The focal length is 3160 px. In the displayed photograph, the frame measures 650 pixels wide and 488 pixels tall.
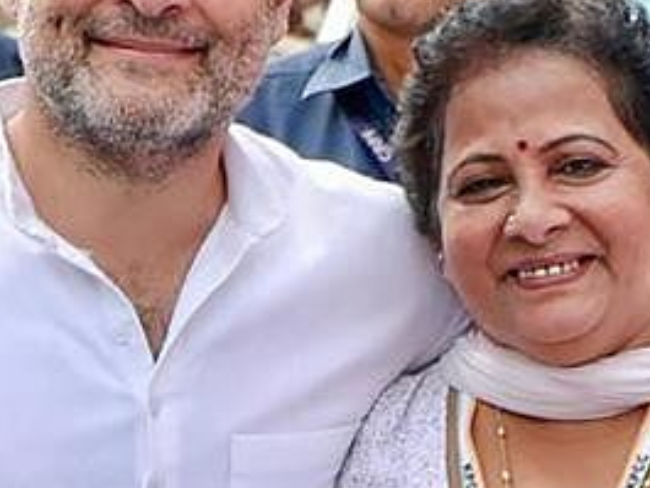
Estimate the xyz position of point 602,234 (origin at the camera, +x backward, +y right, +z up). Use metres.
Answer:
(-3.83, 0.34, 0.01)

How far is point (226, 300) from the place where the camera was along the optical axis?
374 centimetres

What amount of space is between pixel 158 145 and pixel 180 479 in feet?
1.26

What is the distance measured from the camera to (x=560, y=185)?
386 centimetres

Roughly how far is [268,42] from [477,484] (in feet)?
1.94

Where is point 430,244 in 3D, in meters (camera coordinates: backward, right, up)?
(-4.00, 0.13, 0.00)

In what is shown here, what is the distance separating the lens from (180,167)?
12.2ft

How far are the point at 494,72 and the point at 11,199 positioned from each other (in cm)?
66

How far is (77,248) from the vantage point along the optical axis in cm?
366

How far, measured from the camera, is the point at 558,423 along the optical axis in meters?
3.88

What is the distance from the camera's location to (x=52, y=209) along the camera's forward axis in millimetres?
3701

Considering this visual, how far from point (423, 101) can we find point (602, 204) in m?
0.30

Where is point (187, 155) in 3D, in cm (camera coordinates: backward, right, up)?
(-369, -16, 10)

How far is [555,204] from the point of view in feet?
12.5

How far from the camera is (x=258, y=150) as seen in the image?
12.9 feet

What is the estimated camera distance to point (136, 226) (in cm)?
373

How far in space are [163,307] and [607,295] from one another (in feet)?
1.78

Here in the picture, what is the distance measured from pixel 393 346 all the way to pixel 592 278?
0.90 feet
